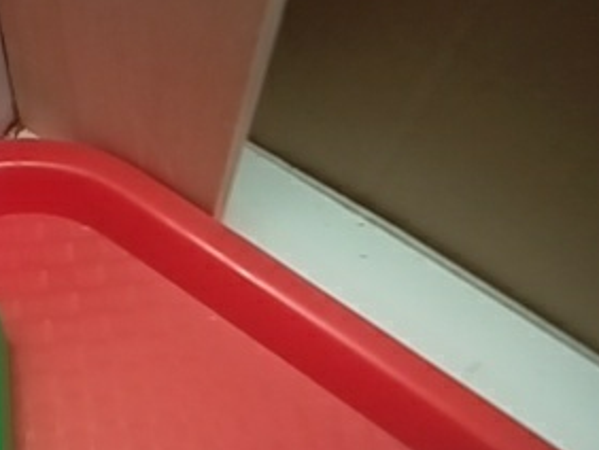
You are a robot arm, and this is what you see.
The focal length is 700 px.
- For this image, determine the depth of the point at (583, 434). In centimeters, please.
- approx. 21.6 centimeters
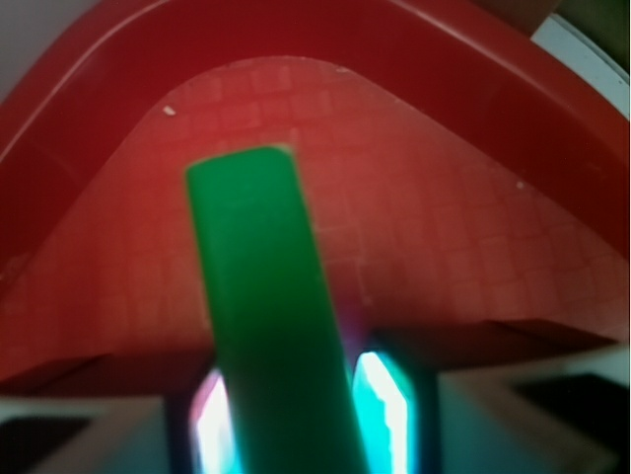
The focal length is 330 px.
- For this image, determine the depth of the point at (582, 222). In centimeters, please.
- approx. 6.8 centimeters
